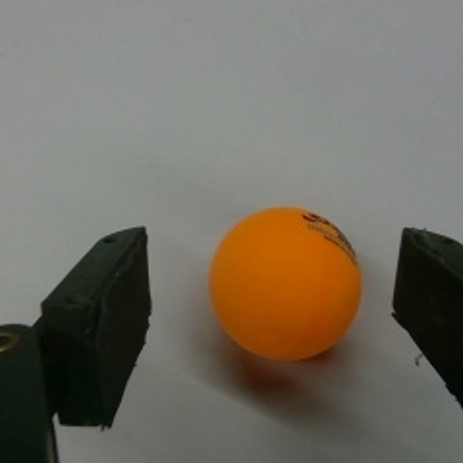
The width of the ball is 3.8 cm.
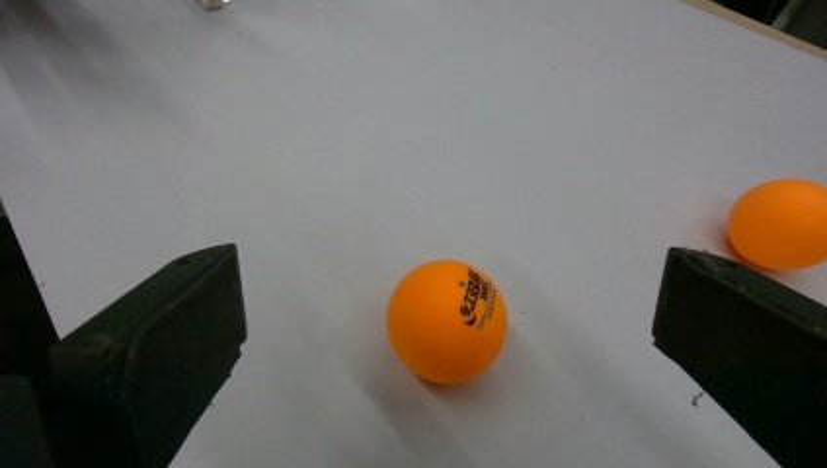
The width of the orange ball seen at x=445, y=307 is 3.7 cm.
